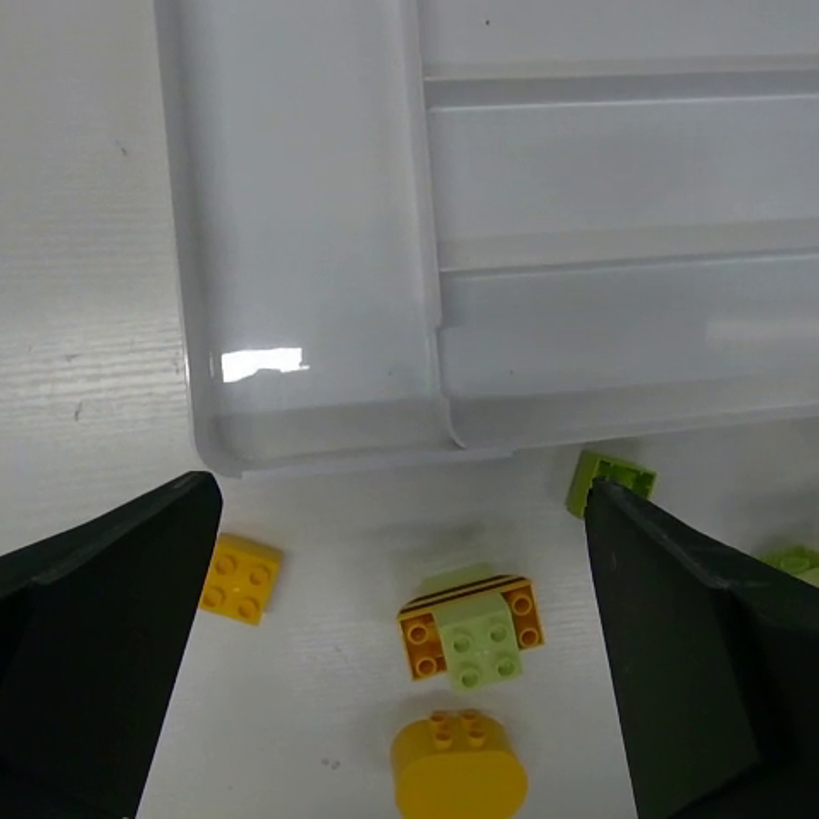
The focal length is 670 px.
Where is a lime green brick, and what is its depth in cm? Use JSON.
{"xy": [814, 567], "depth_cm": 33.7}
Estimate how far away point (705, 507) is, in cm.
35.1
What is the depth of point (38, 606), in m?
0.083
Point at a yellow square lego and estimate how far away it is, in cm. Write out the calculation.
Location: (244, 567)
Endpoints: (228, 617), (252, 540)
Apparent size = √((252 − 228)² + (617 − 540)²) = 81 px
True size ≈ 3.6 cm
Distance = focal length × true size / apparent size = 670 × 3.6 / 81 = 29.8 cm
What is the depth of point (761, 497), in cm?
35.5
